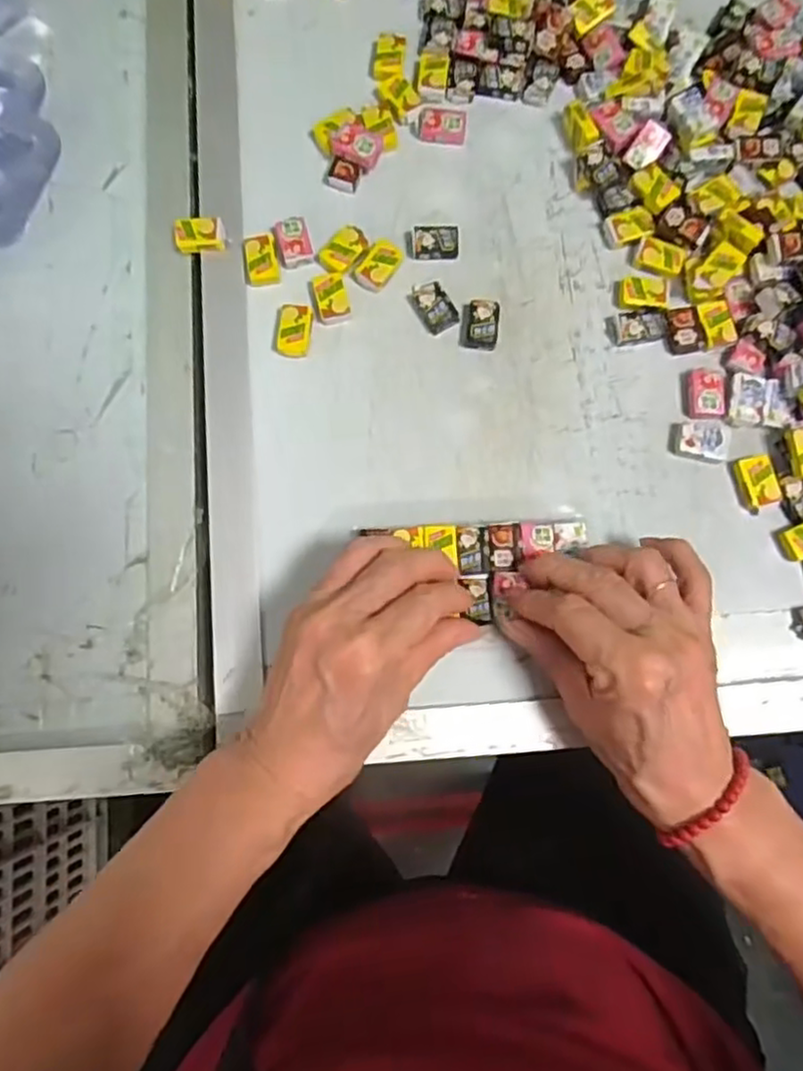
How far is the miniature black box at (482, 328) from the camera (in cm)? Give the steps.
Endpoints: (479, 299), (479, 351)
True size ~ 2.8 cm
Size in pixels = 351 - 299 = 52 px
Focal length ~ 700 px
Depth = focal length * true size / size in pixels = 700 * 2.8 / 52 = 37.7 cm
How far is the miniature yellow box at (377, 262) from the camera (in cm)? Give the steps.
Endpoints: (392, 243), (363, 288)
True size ~ 3.0 cm
Size in pixels = sqrt((392 - 363)**2 + (288 - 243)**2) = 54 px
Depth = focal length * true size / size in pixels = 700 * 3.0 / 54 = 38.9 cm
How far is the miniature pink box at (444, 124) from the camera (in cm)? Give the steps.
Endpoints: (416, 126), (466, 126)
True size ~ 2.9 cm
Size in pixels = 466 - 416 = 50 px
Depth = focal length * true size / size in pixels = 700 * 2.9 / 50 = 40.6 cm
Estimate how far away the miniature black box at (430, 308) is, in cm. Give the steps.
Endpoints: (419, 286), (447, 330)
True size ~ 2.8 cm
Size in pixels = sqrt((447 - 419)**2 + (330 - 286)**2) = 52 px
Depth = focal length * true size / size in pixels = 700 * 2.8 / 52 = 37.7 cm
